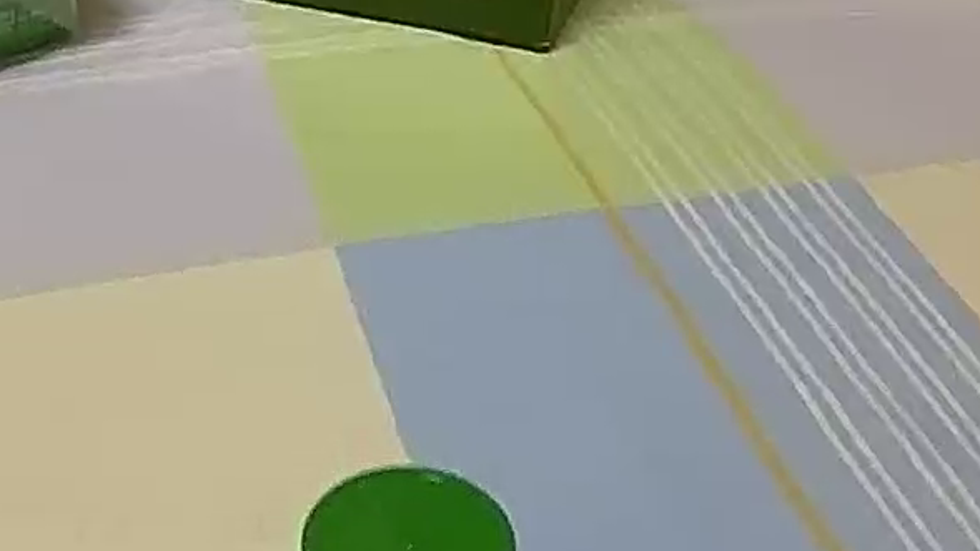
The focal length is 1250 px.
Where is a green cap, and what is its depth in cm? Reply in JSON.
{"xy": [400, 545], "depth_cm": 17.2}
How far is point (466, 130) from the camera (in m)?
0.327
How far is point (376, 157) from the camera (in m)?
0.315
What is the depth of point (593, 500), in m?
0.224
